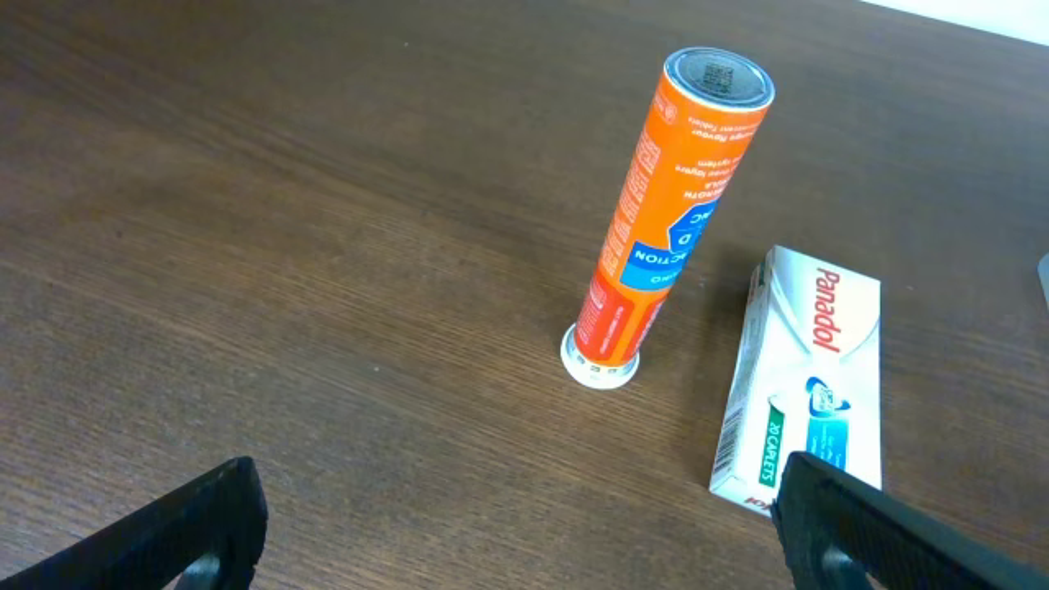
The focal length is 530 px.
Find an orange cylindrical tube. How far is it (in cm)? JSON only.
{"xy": [715, 90], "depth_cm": 13.0}
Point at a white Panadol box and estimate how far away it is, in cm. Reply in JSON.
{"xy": [803, 399], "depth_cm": 20.6}
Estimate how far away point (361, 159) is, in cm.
30.1
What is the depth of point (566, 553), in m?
0.19
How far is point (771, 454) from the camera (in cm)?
19.4
